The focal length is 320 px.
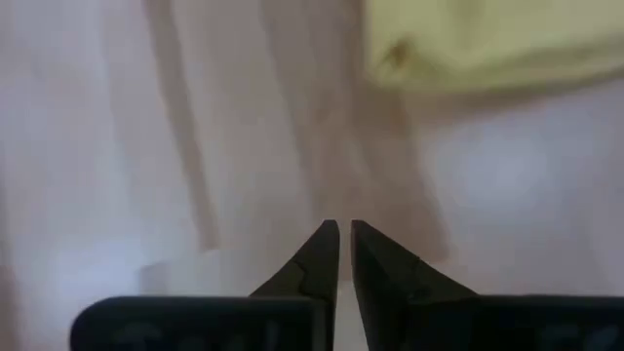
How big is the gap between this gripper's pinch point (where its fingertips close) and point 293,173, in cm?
3.9

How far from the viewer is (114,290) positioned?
0.493 ft

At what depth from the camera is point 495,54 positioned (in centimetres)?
11.6

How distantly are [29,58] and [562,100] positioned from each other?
27.2 centimetres

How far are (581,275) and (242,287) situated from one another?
0.126m

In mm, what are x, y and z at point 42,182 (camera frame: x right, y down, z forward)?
(-147, 3, 170)

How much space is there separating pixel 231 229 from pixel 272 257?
2.3 centimetres

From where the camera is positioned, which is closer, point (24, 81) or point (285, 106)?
point (285, 106)

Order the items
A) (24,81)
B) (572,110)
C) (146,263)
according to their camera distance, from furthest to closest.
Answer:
(24,81) > (146,263) > (572,110)

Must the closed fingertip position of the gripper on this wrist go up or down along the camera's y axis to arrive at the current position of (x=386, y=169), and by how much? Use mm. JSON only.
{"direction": "up", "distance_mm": 22}

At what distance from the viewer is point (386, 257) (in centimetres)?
7.5

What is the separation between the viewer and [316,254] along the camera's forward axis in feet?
0.248

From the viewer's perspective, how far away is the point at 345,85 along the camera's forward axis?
0.136 metres

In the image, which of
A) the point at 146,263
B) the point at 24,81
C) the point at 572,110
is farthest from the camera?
the point at 24,81

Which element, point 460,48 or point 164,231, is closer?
point 460,48

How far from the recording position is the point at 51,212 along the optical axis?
0.166 metres

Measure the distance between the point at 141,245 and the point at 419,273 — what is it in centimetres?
13.4

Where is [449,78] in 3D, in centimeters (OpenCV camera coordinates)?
(5.4, -3.9, 12.3)

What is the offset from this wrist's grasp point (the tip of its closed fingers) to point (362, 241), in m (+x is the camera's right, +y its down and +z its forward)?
(0.003, -0.001, -0.023)

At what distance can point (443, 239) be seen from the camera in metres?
0.119

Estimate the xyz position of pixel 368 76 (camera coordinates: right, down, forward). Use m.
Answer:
(0.023, -0.043, 0.134)

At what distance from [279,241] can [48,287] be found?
0.127 metres

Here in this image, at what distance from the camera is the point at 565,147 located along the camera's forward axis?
0.371ft

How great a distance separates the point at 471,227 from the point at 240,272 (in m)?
0.095

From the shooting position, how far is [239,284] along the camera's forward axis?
13.6cm

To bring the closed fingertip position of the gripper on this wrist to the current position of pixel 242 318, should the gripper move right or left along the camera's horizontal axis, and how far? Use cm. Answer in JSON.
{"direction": "left", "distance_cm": 1.8}

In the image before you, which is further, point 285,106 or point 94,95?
point 94,95
